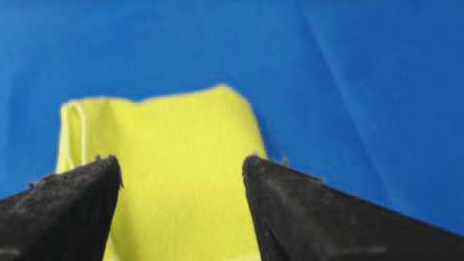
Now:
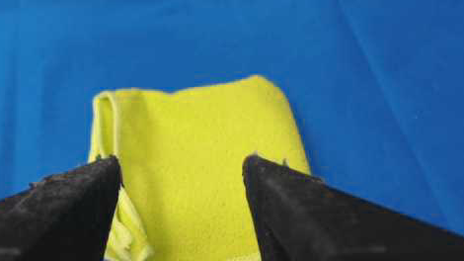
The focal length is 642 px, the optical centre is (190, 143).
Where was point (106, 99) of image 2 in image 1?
[73, 107]
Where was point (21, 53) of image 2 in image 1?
out of view
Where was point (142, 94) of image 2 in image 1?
[110, 102]
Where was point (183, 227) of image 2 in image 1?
[151, 236]
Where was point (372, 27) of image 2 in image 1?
[336, 36]
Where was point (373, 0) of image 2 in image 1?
[337, 10]
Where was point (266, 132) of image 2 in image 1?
[232, 142]
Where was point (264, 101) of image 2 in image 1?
[230, 110]
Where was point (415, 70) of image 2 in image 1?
[376, 80]
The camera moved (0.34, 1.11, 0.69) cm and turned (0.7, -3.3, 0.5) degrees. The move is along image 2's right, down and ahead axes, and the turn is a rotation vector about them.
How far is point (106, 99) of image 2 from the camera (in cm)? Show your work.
Same point in image 1: (73, 107)
Lens distortion: small
With the camera's turn undone = (73, 107) rotated by (-0.7, 3.3, -0.5) degrees = (111, 116)
Parallax in y = 116 − 99 = 17 px
Pixels from centre = 116 − 143 = -27 px
Depth = (focal length × move down − pixels from centre × move ahead) / parallax = (642 × 1.11 − (-27) × 0.69) / 17 = (712.62 − (-18.63)) / 17 = 731.25 / 17 = 43.0 cm
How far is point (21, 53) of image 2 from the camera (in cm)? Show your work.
Same point in image 1: out of view, so can't triangulate
Depth by eye ≈ 51.3 cm
